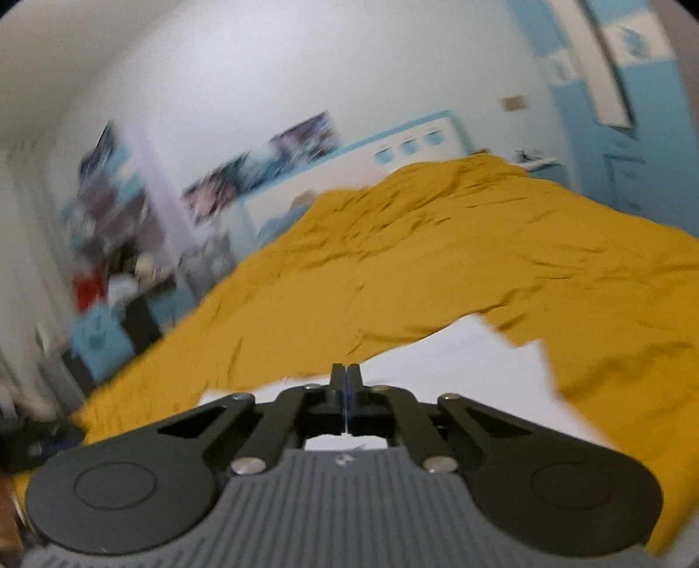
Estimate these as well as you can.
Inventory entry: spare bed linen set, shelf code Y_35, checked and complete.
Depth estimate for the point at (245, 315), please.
Approx. 1.00 metres
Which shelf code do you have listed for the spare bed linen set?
The shelf code for the spare bed linen set is Y_35.
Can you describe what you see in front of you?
I see a bedroom with a bed covered in a mustard-yellow cover, a white cloth lying on it, a white and blue headboard, and blue and white furniture around it, with my black gripper at the bottom.
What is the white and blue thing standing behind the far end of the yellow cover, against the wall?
A headboard
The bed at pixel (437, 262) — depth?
Approx. 0.72 metres
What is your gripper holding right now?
Nothing
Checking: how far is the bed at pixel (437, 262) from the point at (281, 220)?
Approx. 1.22 metres
